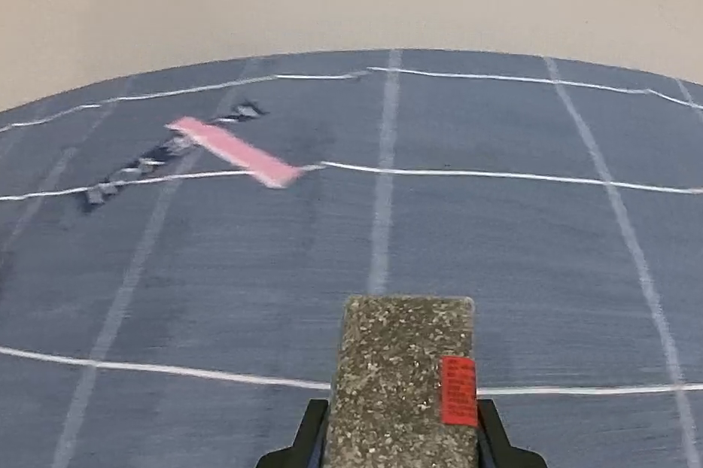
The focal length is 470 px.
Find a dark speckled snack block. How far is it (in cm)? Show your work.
Location: (403, 412)
Endpoints: (329, 413), (476, 413)
Size in pixels = 476 - 329 = 147 px
Actual size ≈ 3.3 cm
Depth = focal length × actual size / size in pixels = 470 × 3.3 / 147 = 10.6 cm
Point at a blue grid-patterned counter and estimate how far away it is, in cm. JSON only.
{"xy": [629, 296], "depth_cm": 18.9}
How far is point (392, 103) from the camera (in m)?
0.28
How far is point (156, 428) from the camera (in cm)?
15.5
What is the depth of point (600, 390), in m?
0.16
